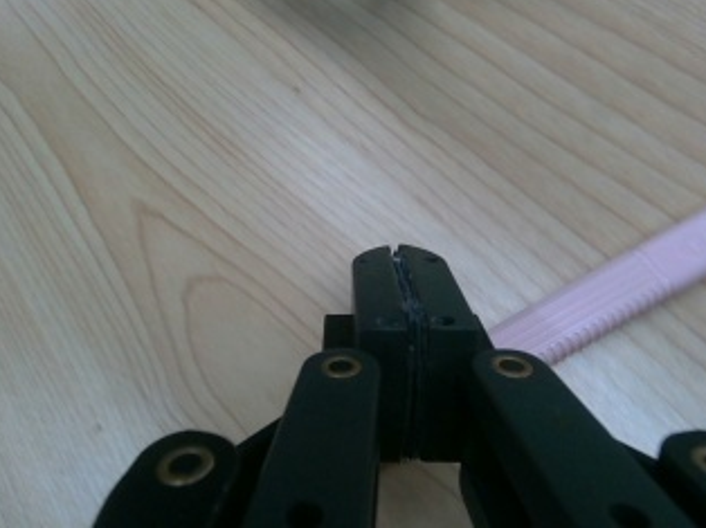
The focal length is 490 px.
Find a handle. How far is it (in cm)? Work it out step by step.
Position in the image: (653, 264)
Opposite edges: (655, 239), (682, 288)
Apparent span = sqrt((682 - 655)^2 + (288 - 239)^2) = 56 px
Actual span ≈ 1.2 cm
Distance = focal length * actual span / apparent span = 490 * 1.2 / 56 = 10.5 cm
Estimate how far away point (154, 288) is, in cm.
12.8
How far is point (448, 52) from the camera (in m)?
0.144
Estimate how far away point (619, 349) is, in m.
0.105
